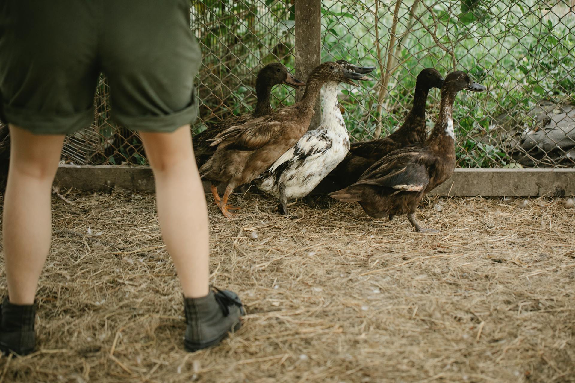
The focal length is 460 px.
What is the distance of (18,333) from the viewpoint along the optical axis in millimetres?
1972

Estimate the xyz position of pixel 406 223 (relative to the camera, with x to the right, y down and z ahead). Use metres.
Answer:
(0.98, 0.26, 3.81)

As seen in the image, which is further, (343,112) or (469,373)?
(343,112)

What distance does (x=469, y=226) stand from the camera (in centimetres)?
369

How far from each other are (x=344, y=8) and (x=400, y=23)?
126cm

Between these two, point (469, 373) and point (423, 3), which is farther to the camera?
point (423, 3)

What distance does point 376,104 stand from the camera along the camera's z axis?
4941 millimetres

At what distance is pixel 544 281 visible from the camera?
2.72m

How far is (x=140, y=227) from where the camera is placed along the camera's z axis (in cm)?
359

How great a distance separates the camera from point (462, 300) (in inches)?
98.3

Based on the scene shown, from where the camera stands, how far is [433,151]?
12.0ft

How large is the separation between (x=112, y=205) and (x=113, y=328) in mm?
2036

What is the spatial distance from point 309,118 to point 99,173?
81.9 inches

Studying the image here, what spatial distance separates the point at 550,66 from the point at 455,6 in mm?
1821

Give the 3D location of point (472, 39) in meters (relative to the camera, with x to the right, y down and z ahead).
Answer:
(2.53, -2.08, 6.34)

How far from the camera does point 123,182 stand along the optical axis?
441cm

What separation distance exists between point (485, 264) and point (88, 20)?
2.61 metres

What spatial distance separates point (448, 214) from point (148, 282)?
2513 millimetres

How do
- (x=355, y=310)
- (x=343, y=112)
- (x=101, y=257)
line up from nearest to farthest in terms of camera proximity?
1. (x=355, y=310)
2. (x=101, y=257)
3. (x=343, y=112)

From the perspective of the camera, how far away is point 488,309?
241cm

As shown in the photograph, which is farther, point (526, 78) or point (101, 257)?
point (526, 78)

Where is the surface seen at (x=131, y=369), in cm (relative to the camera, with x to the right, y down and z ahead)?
(-65, 74, 194)

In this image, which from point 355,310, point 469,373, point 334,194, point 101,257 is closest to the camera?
point 469,373
